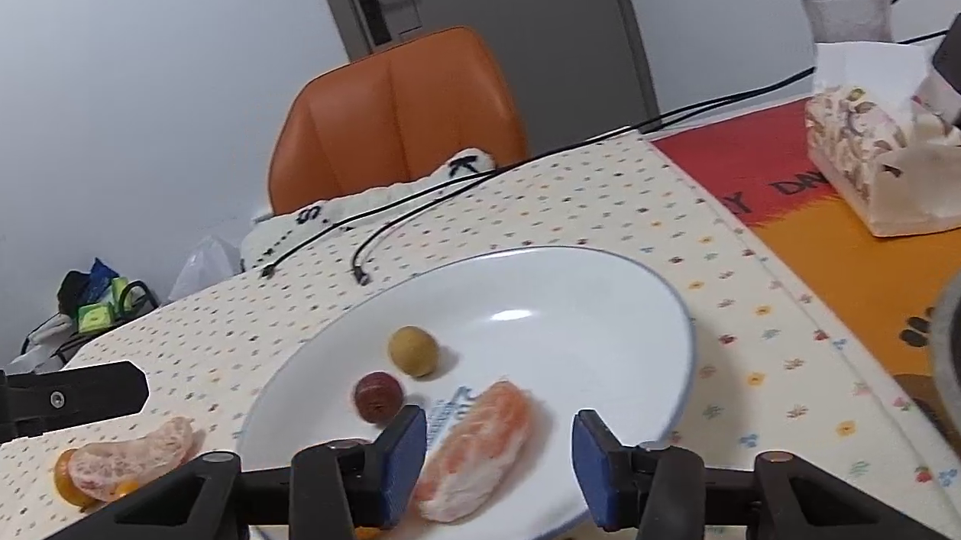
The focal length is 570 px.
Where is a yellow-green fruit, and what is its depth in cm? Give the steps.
Position in the image: (414, 350)
Endpoints: (392, 335), (435, 366)
Size in pixels = sqrt((435 - 392)^2 + (366 - 335)^2) = 53 px
Real size ≈ 2.8 cm
Depth = focal length * real size / size in pixels = 570 * 2.8 / 53 = 30.1 cm
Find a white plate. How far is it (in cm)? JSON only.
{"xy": [580, 325], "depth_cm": 27.6}
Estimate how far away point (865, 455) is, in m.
0.168
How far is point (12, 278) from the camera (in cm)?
168.6
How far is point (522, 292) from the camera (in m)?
0.307
